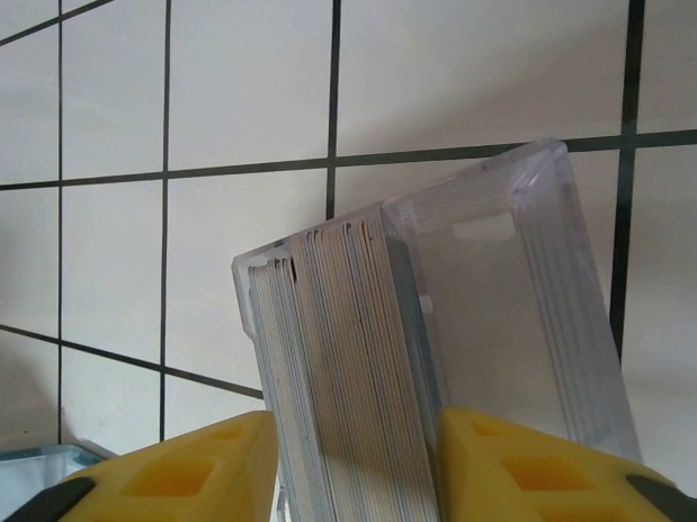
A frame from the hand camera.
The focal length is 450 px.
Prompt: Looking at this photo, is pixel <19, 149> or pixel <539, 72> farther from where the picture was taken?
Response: Pixel <19, 149>

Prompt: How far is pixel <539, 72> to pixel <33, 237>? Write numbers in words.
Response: Thirty-one centimetres

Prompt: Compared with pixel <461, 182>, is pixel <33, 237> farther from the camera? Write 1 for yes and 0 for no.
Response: 1

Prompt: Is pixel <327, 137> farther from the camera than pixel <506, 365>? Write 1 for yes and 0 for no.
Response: 1

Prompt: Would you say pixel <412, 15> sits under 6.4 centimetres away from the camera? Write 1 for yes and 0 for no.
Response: 0

